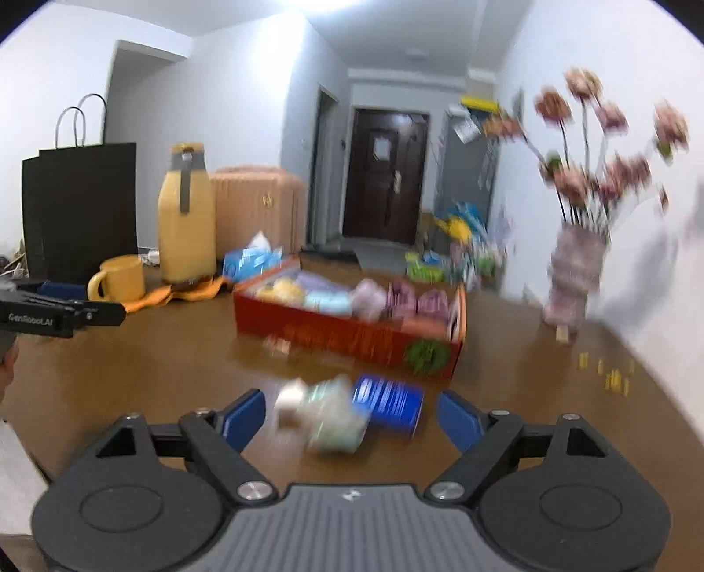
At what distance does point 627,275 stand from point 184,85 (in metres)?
3.932

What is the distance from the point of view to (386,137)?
4.223 metres

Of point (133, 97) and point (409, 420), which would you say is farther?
point (133, 97)

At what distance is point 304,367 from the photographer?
1.372 feet

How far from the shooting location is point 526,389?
1.336 ft

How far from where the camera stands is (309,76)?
2.707 metres

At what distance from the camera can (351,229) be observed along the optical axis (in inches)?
191.57

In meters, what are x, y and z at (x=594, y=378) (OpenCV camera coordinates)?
(0.408, 0.103, 0.439)

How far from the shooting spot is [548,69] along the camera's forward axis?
112.9 cm

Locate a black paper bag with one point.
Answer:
[79, 211]

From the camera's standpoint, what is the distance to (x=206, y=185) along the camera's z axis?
0.618 metres

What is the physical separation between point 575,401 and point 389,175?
15.128 ft

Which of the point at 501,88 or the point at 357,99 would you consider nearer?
the point at 501,88

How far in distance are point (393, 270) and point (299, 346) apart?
127.35 inches

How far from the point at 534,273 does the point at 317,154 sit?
10.110ft

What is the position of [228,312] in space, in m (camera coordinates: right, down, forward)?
(-0.217, -0.009, 0.540)

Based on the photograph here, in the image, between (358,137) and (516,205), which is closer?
(516,205)

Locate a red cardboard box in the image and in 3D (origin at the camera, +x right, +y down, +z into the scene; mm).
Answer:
(334, 331), at (-25, 18, 422)

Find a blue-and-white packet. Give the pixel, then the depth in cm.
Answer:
(390, 403), 32.8 cm

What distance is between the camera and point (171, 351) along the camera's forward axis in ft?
1.341
